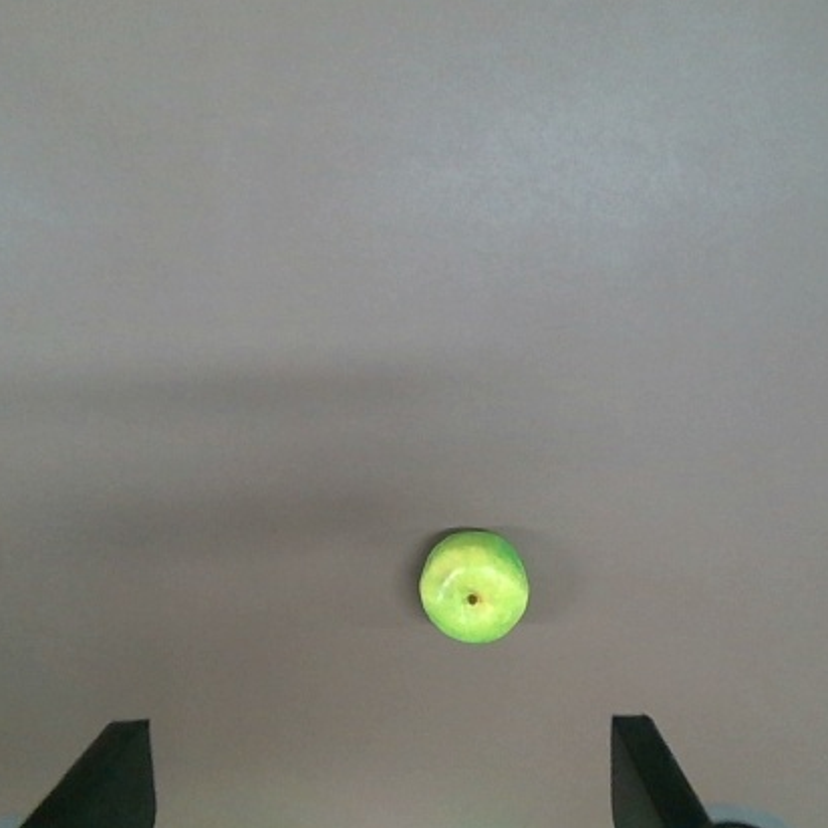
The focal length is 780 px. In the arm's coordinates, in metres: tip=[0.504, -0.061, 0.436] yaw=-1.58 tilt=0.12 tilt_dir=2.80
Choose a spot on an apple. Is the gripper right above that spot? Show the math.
Apple: pixel (472, 581)
Where the gripper would land: (435, 397)
Error right in the image ~ 0.027 m
Error up in the image ~ -0.124 m
Image right, in the arm's axes = (cos(yaw), sin(yaw)) = (cos(-1.58), sin(-1.58)) = (-0.009, -1.000)
Image up, in the arm's axes = (-sin(yaw), cos(yaw)) = (1.000, -0.009)
Move = error right * image right + error up * image up = 0.027 * (-0.009, -1.000) + (-0.124) * (1.000, -0.009) = (-0.124, -0.026) m
Goal = tip + move = (0.504, -0.061) + (-0.124, -0.026) = (0.380, -0.087) m
Length of the move = sqrt((-0.124)**2 + (-0.026)**2) = 0.127 m
Lined up (within 0.02 m)? 0.127 >= 0.02, so no
